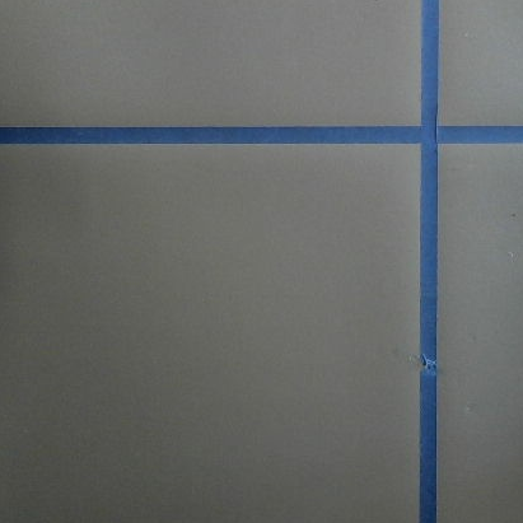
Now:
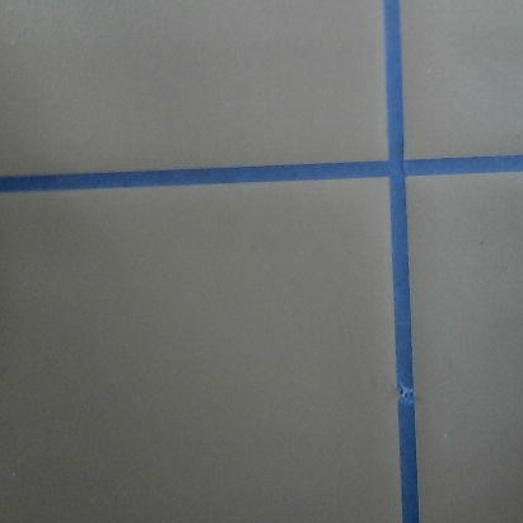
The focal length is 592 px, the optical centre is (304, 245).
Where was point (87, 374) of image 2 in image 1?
[103, 334]
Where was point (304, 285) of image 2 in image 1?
[329, 252]
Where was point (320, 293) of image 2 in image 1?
[344, 260]
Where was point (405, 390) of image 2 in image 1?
[428, 361]
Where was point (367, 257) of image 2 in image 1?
[394, 225]
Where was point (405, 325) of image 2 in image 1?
[431, 296]
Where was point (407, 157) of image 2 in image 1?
[441, 123]
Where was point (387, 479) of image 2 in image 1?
[406, 451]
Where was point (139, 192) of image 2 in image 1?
[162, 149]
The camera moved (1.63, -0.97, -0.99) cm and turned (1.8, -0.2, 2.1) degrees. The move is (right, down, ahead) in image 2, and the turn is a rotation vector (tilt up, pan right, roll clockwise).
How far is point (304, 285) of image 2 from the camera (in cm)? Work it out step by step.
Same point in image 1: (329, 252)
Lens distortion: small
Without the rotation = (329, 252) rotated by (-1.8, 0.2, -2.1) degrees = (332, 270)
Disparity in x = 332 − 304 = 28 px
Pixels from centre = 332 − 304 = 28 px
Depth = (focal length × move right − pixels from centre × move ahead) ÷ disparity = (592 × 1.63 − 28 × (-0.99)) ÷ 28 = (964.96 − (-27.72)) ÷ 28 = 992.68 ÷ 28 = 35.5 cm
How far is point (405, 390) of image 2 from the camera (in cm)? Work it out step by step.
Same point in image 1: (428, 361)
Lens distortion: small
Without the rotation = (428, 361) rotated by (-1.8, 0.2, -2.1) degrees = (436, 376)
Disparity in x = 436 − 405 = 31 px
Pixels from centre = 436 − 304 = 132 px
Depth = (focal length × move right − pixels from centre × move ahead) ÷ disparity = (592 × 1.63 − 132 × (-0.99)) ÷ 31 = (964.96 − (-130.68)) ÷ 31 = 1095.64 ÷ 31 = 35.3 cm
